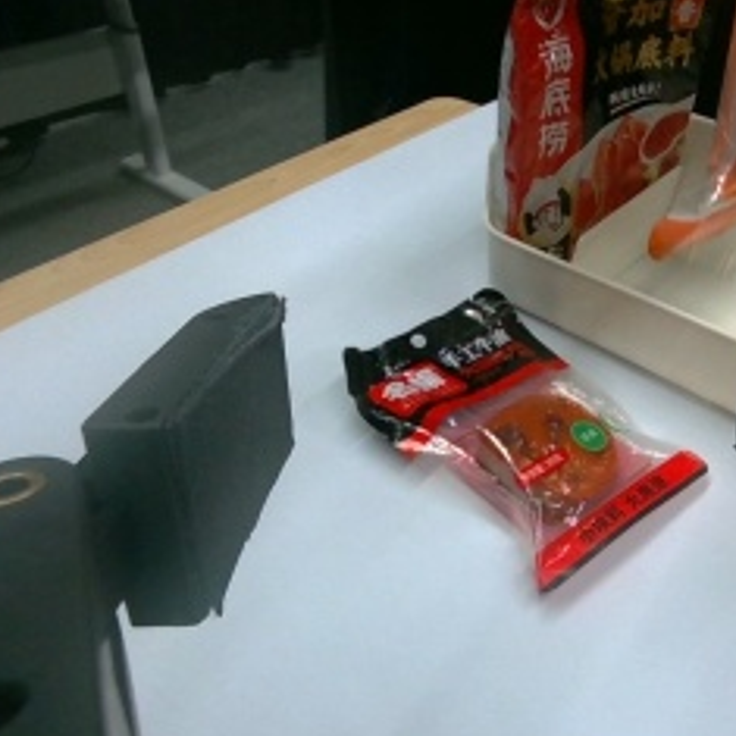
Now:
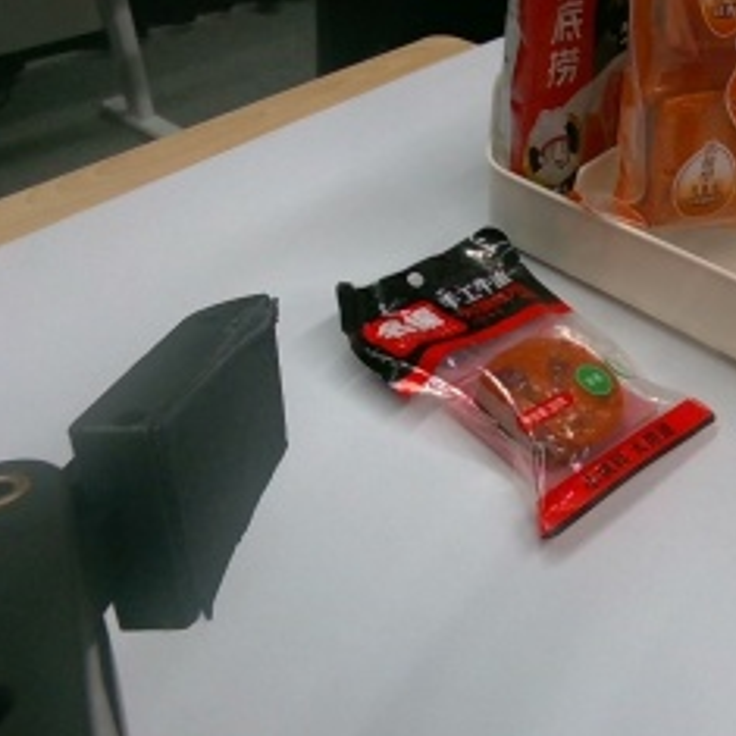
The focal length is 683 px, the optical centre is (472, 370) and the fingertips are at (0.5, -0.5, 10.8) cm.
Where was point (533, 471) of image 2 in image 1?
[531, 525]
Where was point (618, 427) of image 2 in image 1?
[613, 481]
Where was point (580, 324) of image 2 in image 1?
[577, 380]
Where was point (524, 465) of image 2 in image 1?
[523, 519]
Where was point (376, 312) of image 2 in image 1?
[381, 374]
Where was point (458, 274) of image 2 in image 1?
[459, 334]
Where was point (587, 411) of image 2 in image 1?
[582, 467]
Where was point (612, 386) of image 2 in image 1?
[606, 442]
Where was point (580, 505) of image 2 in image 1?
[577, 559]
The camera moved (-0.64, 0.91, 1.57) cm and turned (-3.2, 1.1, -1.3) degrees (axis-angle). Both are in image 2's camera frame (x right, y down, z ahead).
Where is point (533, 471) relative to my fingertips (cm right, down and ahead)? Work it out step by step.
Same point in image 1: (531, 525)
Lens distortion: small
Corrected for the turn = (531, 525) rotated by (3.2, -1.1, 1.3) degrees = (514, 486)
Shift in x = 514 - 533 = -19 px
Pixels from centre = 514 - 472 = 42 px
Depth = (focal length × move right - pixels from centre × move ahead) / shift = (683 × (-0.64) - 42 × 1.57) / (-19) = (-437.12 - 65.94) / (-19) = -503.06 / (-19) = 26.5 cm
Right of the camera = (x - centre x) × depth / focal length = (533 - 472) × 26.5 / 683 = 2.4 cm
Down from the camera = (y - centre y) × depth / focal length = (471 - 370) × 26.5 / 683 = 3.9 cm
Offset = (right, down, depth) - fingertips = (2.4, 3.9, 26.5) - (0.5, -0.5, 10.8) = (1.9, 4.4, 15.7) cm
If I closed now, would that point be between the fingertips? no
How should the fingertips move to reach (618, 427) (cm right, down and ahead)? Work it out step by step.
Same point in image 1: (613, 481)
Lens distortion: small
Corrected for the turn = (613, 481) rotated by (3.2, -1.1, 1.3) degrees = (596, 445)
Shift in x = 596 - 618 = -22 px
Pixels from centre = 596 - 472 = 124 px
Depth = (focal length × move right - pixels from centre × move ahead) / shift = (683 × (-0.64) - 124 × 1.57) / (-22) = (-437.12 - 194.68) / (-22) = -631.8 / (-22) = 28.7 cm
Right of the camera = (x - centre x) × depth / focal length = (618 - 472) × 28.7 / 683 = 6.1 cm
Down from the camera = (y - centre y) × depth / focal length = (427 - 370) × 28.7 / 683 = 2.4 cm
Offset = (right, down, depth) - fingertips = (6.1, 2.4, 28.7) - (0.5, -0.5, 10.8) = (5.6, 2.9, 17.9) cm
If I closed now, would that point be between the fingertips? no
